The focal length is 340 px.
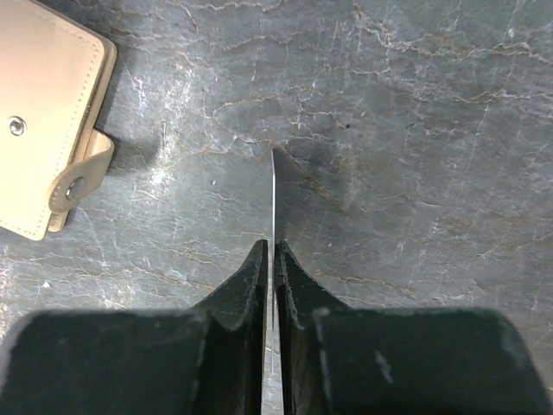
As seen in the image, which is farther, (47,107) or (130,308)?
(130,308)

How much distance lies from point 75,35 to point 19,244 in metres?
0.123

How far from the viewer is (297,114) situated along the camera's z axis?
0.158 metres

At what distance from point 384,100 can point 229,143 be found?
75mm

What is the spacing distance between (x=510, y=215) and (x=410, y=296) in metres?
0.064

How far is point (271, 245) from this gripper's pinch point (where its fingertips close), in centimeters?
3.1

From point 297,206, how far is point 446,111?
8.2 centimetres

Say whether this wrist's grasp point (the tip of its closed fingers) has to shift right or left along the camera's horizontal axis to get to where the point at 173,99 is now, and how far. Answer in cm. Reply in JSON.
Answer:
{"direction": "left", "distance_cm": 4.6}

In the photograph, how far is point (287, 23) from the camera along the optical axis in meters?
0.146

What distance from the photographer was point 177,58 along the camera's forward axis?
6.04 inches

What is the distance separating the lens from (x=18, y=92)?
0.481 ft

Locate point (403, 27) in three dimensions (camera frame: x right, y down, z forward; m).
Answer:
(0.055, -0.078, 0.143)

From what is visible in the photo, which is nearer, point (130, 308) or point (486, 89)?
point (486, 89)

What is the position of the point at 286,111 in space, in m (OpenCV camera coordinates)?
(0.005, -0.045, 0.158)

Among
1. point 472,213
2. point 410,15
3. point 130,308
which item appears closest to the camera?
point 410,15

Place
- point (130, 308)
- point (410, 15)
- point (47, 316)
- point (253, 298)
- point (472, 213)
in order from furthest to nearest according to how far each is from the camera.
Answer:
point (130, 308)
point (472, 213)
point (410, 15)
point (253, 298)
point (47, 316)

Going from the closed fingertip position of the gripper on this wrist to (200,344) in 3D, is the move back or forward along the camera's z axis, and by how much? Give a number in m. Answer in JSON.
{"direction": "back", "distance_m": 0.117}

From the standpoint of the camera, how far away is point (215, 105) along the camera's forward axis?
6.26 inches

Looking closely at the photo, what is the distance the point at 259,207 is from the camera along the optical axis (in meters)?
0.174

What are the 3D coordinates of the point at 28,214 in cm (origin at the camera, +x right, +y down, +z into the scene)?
(-12.3, 0.3, 16.6)

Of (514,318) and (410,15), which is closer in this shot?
(410,15)

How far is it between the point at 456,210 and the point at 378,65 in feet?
0.264

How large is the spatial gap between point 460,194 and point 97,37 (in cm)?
17.9

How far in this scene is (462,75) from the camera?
14.8cm

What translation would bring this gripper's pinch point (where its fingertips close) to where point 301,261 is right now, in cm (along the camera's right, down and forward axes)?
(1.6, 1.1, 3.3)

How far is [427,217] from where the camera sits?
170 mm

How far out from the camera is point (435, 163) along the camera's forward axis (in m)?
0.161
